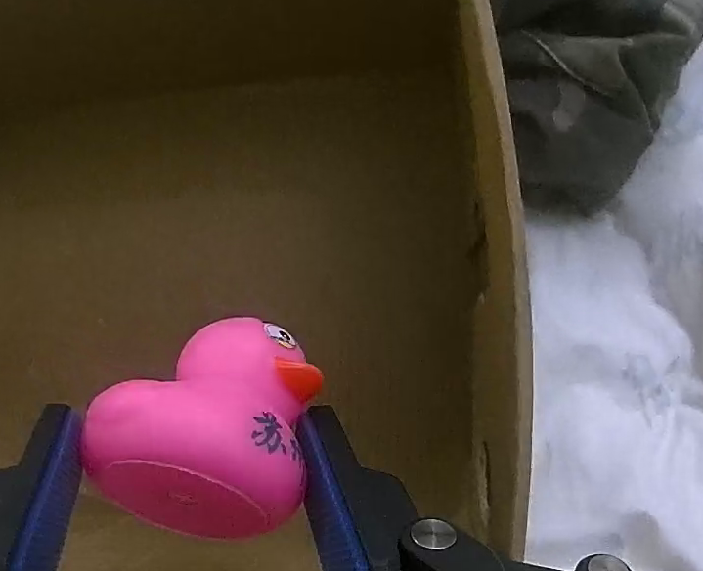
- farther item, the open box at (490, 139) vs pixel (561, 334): pixel (561, 334)
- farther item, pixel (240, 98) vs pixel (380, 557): pixel (240, 98)
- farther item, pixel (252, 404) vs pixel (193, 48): pixel (193, 48)
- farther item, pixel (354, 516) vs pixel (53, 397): pixel (53, 397)
